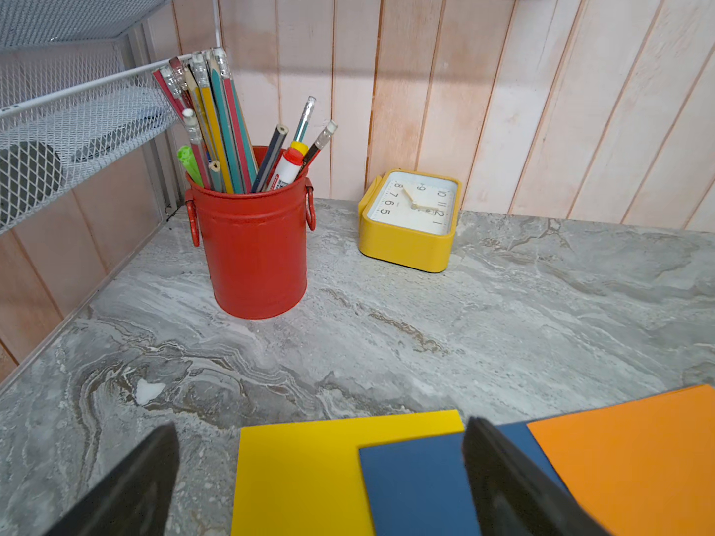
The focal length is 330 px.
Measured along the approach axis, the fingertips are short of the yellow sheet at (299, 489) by 4.9 cm.
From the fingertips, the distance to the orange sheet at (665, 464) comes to 25.0 cm.
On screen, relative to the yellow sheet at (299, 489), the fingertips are higher.
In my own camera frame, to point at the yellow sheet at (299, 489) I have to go down.
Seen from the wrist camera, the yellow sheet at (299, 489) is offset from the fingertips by 1.3 cm left.
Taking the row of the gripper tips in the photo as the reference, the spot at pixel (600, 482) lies below it.
